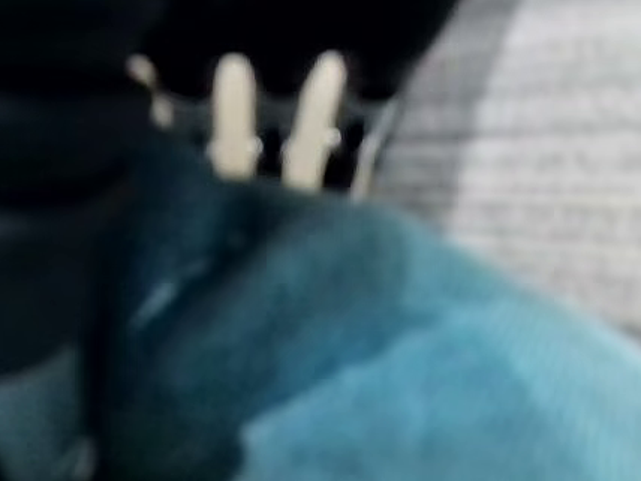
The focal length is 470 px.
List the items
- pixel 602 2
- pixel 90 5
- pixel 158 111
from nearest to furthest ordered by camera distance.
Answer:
pixel 90 5
pixel 158 111
pixel 602 2

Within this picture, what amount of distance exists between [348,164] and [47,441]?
0.090m

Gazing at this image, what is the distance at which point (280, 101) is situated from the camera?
3.98 inches

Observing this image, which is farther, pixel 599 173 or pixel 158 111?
pixel 599 173

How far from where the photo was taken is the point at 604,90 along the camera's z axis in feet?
1.110

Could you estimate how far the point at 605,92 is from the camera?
0.337m

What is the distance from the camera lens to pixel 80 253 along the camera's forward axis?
6.8 cm

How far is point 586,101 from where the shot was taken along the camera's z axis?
340 millimetres

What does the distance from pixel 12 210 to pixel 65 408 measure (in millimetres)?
39

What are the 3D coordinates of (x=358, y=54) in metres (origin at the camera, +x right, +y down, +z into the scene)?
(0.006, -0.032, 0.089)

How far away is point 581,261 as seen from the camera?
0.295 metres

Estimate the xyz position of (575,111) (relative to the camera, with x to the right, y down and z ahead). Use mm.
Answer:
(159, -80, 340)

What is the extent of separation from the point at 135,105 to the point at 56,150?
0.046ft

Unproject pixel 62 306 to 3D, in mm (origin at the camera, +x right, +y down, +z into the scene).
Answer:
(-40, 10, 68)

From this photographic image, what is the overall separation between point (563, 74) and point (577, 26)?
0.041 metres

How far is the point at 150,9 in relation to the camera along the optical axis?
60 millimetres

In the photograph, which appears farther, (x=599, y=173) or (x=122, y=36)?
(x=599, y=173)

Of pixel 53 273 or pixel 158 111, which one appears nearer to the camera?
pixel 53 273

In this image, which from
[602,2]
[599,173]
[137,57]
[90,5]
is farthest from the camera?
[602,2]

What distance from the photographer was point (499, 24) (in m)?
0.405

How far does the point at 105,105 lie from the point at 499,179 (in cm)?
31.6

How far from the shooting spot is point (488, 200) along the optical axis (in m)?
0.340
